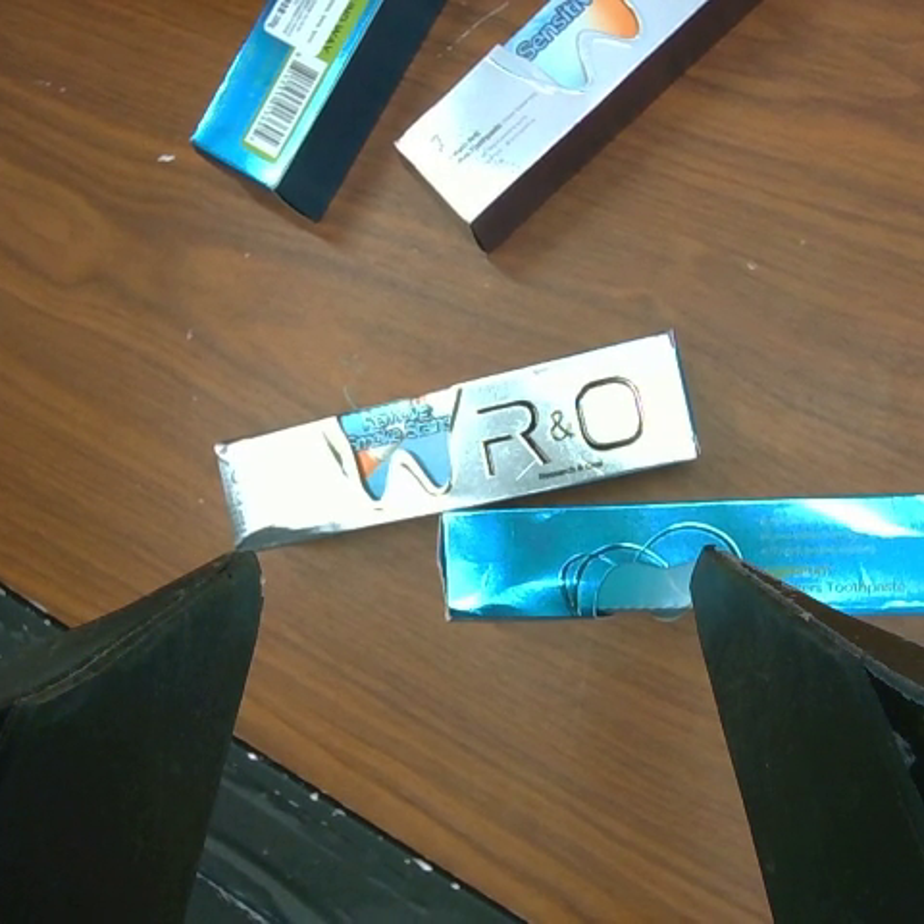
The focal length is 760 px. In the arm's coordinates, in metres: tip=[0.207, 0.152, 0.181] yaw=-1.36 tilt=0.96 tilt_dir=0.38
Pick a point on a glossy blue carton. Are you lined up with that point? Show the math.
Glossy blue carton: at (909, 553)
Spot straight below the gripper: (556, 546)
Offset right in the image ≈ 0.114 m
Offset up in the image ≈ -0.001 m
Image right, in the arm's axes = (cos(yaw), sin(yaw)) = (cos(-1.36), sin(-1.36)) = (0.209, -0.978)
Image up, in the arm's axes = (-sin(yaw), cos(yaw)) = (0.978, 0.209)
Move = offset right × image right + offset up × image up = 0.114 × (0.209, -0.978) + (-0.001) × (0.978, 0.209) = (0.023, -0.112) m
New position = tip + move = (0.207, 0.152) + (0.023, -0.112) = (0.230, 0.040) m
Distance to move = √(0.023² + (-0.112)²) = 0.114 m
Lined up (within 0.02 m)? 0.114 ≥ 0.02, so no
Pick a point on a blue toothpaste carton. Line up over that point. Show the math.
Blue toothpaste carton: at (318, 68)
Spot straight below the gripper: (556, 546)
Offset right in the image ≈ -0.095 m
Offset up in the image ≈ 0.190 m
Image right, in the arm's axes = (cos(yaw), sin(yaw)) = (cos(-1.36), sin(-1.36)) = (0.209, -0.978)
Image up, in the arm's axes = (-sin(yaw), cos(yaw)) = (0.978, 0.209)
Move = offset right × image right + offset up × image up = -0.095 × (0.209, -0.978) + 0.190 × (0.978, 0.209) = (0.166, 0.133) m
New position = tip + move = (0.207, 0.152) + (0.166, 0.133) = (0.373, 0.285) m
Distance to move = √(0.166² + 0.133²) = 0.213 m
Already lined up (within 0.02 m)? 0.213 ≥ 0.02, so no
